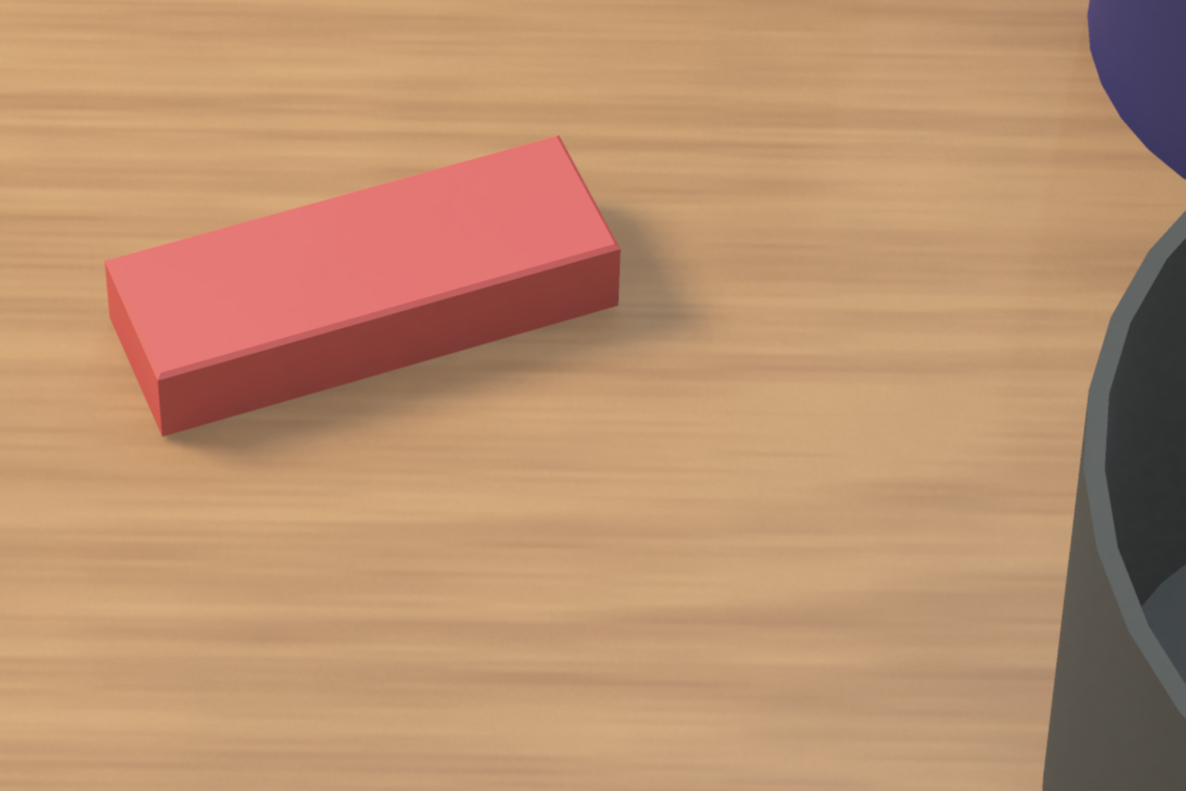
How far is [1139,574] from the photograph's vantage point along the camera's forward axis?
74.7cm

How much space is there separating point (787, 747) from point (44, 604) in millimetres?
125

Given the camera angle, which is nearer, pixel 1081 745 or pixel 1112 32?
pixel 1081 745

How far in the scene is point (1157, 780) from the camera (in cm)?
64.6

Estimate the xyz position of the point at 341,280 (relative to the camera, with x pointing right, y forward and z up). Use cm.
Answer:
(-4.3, 78.2, 2.0)

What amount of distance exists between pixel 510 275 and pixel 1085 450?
0.504 feet

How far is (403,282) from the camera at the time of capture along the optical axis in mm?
782

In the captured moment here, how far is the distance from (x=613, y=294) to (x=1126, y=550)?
4.40 inches

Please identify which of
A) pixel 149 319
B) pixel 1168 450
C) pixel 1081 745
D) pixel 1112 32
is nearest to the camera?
pixel 1081 745

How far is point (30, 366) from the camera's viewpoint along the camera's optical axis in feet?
2.591

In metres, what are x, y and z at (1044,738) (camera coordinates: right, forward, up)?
(0.073, 0.743, -0.056)

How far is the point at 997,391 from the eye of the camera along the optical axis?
0.791 meters

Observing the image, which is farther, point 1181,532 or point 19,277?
point 19,277

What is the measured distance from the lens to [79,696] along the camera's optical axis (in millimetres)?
745

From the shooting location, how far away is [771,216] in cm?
81.6

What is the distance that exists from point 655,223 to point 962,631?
10.3 centimetres

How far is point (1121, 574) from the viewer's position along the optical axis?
2.115ft
